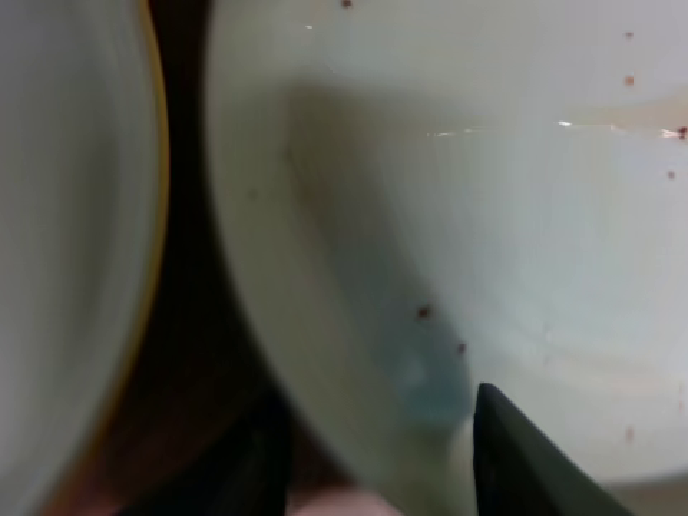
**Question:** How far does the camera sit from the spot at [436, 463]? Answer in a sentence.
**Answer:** Seen from the camera, the spot at [436, 463] lies at a depth of 9.7 cm.

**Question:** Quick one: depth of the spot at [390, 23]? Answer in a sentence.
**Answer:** From the lens, the spot at [390, 23] is about 9.4 cm away.

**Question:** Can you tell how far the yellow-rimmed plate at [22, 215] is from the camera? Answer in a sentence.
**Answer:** Looking through the camera, the yellow-rimmed plate at [22, 215] is about 9.1 cm away.

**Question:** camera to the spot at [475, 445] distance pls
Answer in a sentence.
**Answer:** The camera sees the spot at [475, 445] at a depth of 8.9 cm.

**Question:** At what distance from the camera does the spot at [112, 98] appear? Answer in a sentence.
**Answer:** The photo places the spot at [112, 98] at a depth of 9.2 cm.

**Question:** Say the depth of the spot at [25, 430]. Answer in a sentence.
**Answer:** The range from the camera to the spot at [25, 430] is 9.2 cm.

